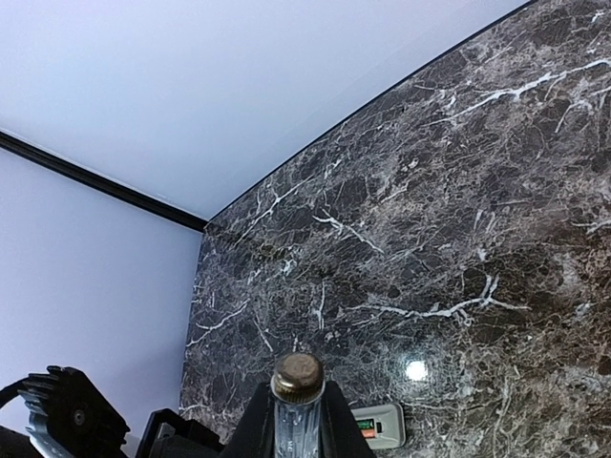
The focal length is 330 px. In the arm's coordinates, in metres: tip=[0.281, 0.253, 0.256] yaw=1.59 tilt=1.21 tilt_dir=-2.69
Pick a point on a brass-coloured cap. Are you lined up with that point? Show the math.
Brass-coloured cap: at (298, 381)
Where the gripper would land if lowered straight down: (503, 384)
Gap right in the image ~ 0.017 m, after correcting for the viewing angle (in raw pixels, the point is left of the landing spot)
Gap up in the image ~ 0.003 m
Image right, in the arm's axes = (cos(yaw), sin(yaw)) = (cos(1.59), sin(1.59)) = (-0.019, 1.000)
Image up, in the arm's axes = (-sin(yaw), cos(yaw)) = (-1.000, -0.019)
Move = gap right * image right + gap up * image up = 0.017 * (-0.019, 1.000) + 0.003 * (-1.000, -0.019) = (-0.003, 0.017) m
Goal = tip + move = (0.281, 0.253) + (-0.003, 0.017) = (0.278, 0.270) m
Distance to move = sqrt((-0.003)**2 + 0.017**2) = 0.017 m
Lined up (within 0.02 m)? 0.017 < 0.02, so yes
